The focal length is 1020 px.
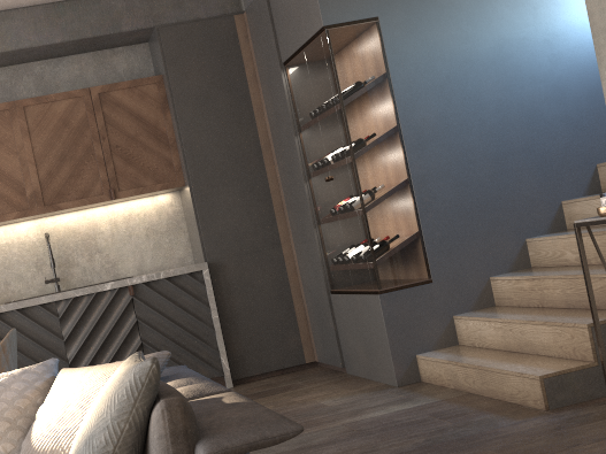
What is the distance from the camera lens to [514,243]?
6.35 meters

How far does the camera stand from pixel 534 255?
6.32 meters

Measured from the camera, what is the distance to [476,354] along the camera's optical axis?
18.7 ft

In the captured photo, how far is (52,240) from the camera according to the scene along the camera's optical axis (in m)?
7.77

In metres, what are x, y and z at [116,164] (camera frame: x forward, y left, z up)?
(7.59, 1.40, 0.47)

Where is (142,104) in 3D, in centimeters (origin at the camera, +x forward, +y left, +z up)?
(767, 122, 93)

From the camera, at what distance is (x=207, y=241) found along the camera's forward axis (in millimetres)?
7574

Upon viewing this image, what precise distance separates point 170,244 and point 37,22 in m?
1.97

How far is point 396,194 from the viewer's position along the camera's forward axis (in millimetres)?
6175

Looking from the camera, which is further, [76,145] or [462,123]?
[76,145]

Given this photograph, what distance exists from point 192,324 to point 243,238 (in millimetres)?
758

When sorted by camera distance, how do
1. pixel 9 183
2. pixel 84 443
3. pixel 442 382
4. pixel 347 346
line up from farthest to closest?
pixel 9 183 → pixel 347 346 → pixel 442 382 → pixel 84 443

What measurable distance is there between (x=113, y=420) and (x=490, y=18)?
4564mm

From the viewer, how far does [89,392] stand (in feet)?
11.6

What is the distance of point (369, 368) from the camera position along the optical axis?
21.5ft

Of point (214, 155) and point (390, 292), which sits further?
point (214, 155)

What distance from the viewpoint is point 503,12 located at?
642cm

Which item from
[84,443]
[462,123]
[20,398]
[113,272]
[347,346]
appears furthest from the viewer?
[113,272]

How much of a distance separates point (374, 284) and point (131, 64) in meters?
3.03

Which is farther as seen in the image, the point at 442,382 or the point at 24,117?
the point at 24,117

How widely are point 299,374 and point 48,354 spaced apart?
6.05 feet

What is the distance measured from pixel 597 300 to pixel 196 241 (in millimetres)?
3448

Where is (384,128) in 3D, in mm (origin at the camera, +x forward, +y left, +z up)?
(6183, -482, 589)
